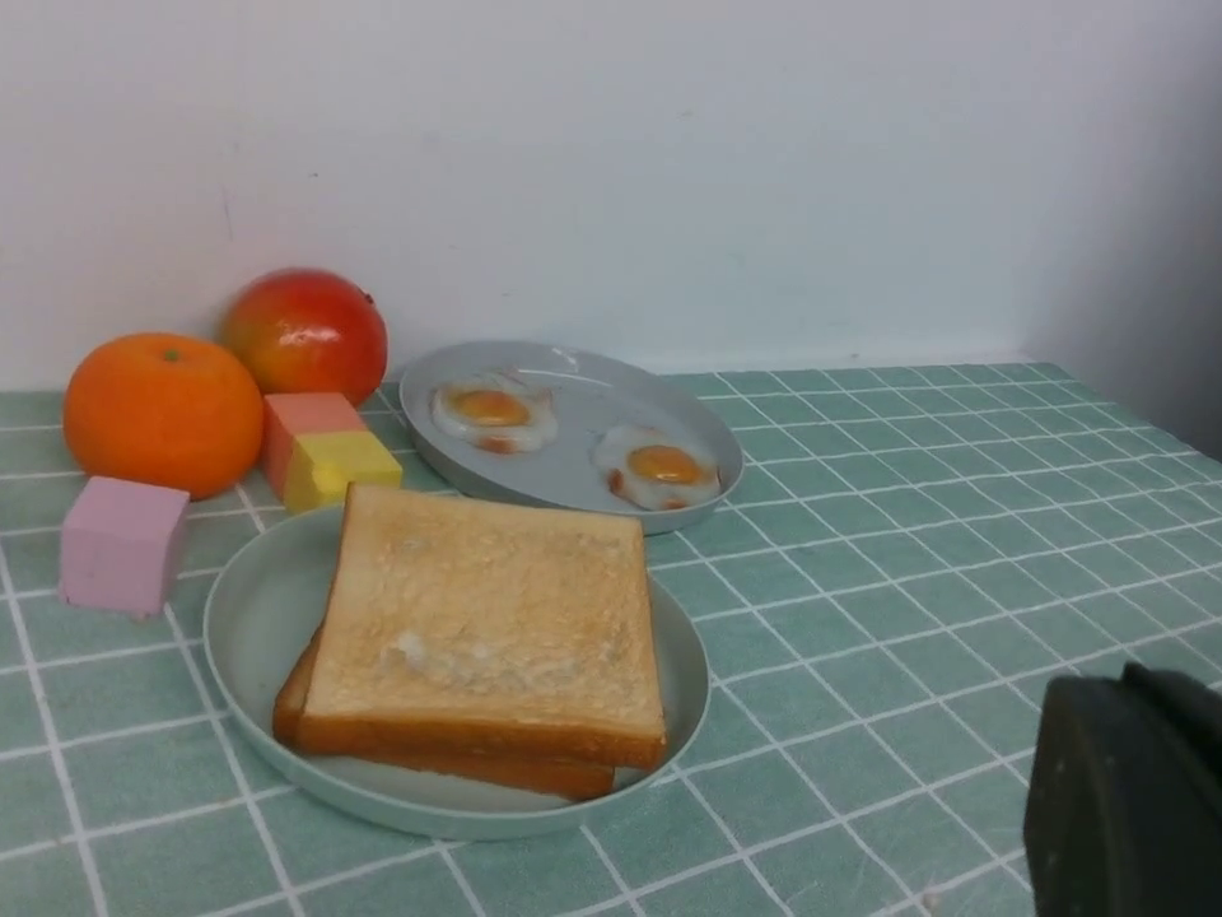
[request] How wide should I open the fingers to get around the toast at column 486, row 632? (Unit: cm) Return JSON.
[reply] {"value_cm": 11.6}
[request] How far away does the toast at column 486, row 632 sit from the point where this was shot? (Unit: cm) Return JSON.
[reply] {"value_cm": 40.5}
